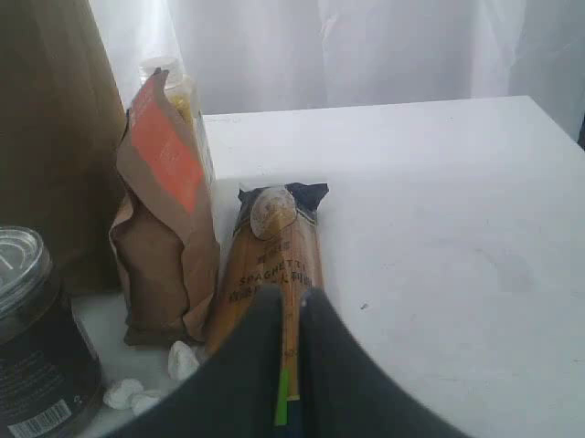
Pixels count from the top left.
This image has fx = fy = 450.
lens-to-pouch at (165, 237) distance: 11.3 in
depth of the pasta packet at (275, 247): 14.6 in
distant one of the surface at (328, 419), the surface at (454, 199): the surface at (454, 199)
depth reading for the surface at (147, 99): 11.9 in
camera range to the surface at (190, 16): 28.9 in
